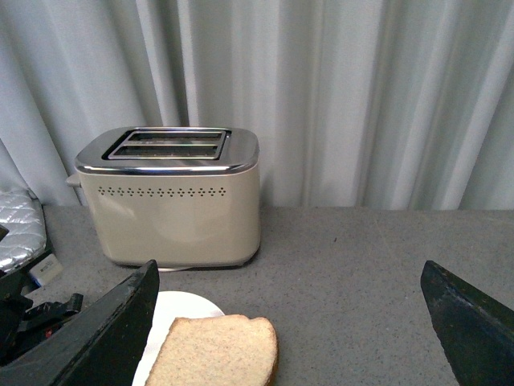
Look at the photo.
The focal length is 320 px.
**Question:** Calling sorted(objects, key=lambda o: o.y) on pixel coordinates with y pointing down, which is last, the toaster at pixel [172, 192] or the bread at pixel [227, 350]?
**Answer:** The bread

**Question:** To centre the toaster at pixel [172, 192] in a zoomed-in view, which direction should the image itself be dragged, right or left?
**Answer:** Right

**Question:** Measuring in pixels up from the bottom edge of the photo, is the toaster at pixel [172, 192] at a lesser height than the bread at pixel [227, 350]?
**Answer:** No

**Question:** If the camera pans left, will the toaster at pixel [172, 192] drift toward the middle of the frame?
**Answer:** Yes

